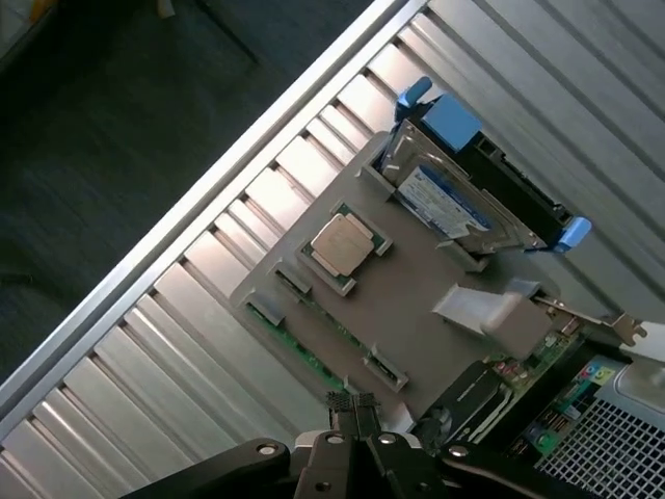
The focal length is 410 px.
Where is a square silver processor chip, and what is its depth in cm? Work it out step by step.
Location: (343, 242)
Opposite edges: (323, 266), (363, 222)
Apparent size = √((363 − 323)² + (266 − 222)²) = 59 px
True size ≈ 5.0 cm
Distance from the camera = focal length × true size / apparent size = 410 × 5.0 / 59 = 34.7 cm
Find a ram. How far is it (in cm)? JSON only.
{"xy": [301, 352], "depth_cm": 34.2}
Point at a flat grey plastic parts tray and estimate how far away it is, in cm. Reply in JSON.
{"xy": [416, 301], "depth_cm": 35.9}
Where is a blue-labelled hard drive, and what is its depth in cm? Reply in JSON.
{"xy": [448, 203], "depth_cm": 26.7}
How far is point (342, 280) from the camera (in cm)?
34.9
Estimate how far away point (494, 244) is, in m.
0.268
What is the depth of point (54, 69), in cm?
125.4
